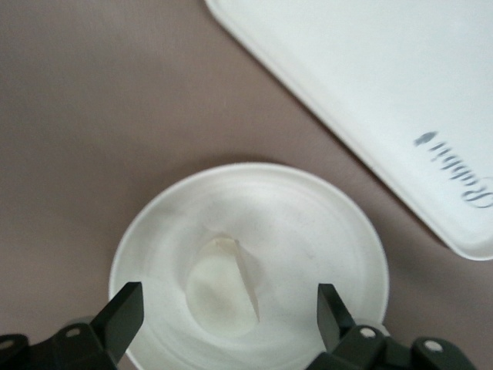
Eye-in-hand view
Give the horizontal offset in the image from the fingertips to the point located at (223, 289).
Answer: left by 0.7cm
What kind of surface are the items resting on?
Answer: A plain brownish surface
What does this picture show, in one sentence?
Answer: A black gripper is above a round white dish holding a pale object, with a white tray bearing dark lettering nearby on a brownish surface.
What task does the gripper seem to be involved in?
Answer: Picking up or placing a pale object
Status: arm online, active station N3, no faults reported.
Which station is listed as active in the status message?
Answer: The active station is N3.
